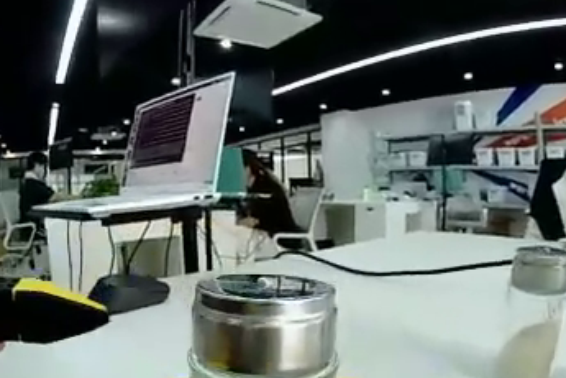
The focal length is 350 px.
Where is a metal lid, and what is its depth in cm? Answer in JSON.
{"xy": [260, 326], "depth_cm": 8.4}
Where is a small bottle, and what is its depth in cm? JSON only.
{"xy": [540, 273], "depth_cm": 15.3}
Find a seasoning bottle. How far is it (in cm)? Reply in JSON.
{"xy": [263, 360], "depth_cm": 8.4}
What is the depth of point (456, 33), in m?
2.866
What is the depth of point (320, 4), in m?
3.072
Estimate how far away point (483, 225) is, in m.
3.353
